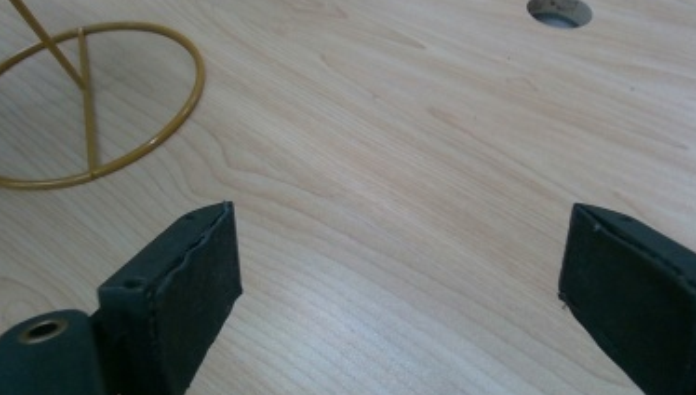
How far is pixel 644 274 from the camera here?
68mm

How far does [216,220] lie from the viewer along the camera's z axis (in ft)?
0.289

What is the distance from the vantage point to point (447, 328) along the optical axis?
178 mm

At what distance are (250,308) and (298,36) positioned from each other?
20.9cm

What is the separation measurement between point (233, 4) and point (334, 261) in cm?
24.9

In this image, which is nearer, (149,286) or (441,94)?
(149,286)

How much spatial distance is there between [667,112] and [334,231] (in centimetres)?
22.4

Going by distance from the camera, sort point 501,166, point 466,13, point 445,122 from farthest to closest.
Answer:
point 466,13
point 445,122
point 501,166

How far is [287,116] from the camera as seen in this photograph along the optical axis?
10.17 inches

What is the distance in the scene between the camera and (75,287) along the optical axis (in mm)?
200

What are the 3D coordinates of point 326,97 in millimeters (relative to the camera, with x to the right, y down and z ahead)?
(-14, -65, 266)

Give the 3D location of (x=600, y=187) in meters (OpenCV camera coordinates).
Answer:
(0.139, -0.006, 0.216)

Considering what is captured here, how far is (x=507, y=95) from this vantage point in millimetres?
260

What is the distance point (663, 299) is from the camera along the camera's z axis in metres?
0.065

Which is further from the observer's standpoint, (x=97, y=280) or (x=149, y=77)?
(x=149, y=77)

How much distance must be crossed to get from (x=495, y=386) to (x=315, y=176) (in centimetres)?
13.7

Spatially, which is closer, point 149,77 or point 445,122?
point 445,122

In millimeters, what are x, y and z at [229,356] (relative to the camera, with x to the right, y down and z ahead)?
(-51, 69, 178)

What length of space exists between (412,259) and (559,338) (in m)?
0.073

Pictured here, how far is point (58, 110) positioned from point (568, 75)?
0.343m

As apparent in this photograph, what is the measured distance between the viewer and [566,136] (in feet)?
0.780

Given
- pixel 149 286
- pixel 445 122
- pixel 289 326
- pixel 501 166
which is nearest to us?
pixel 149 286

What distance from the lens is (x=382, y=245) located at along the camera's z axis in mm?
204
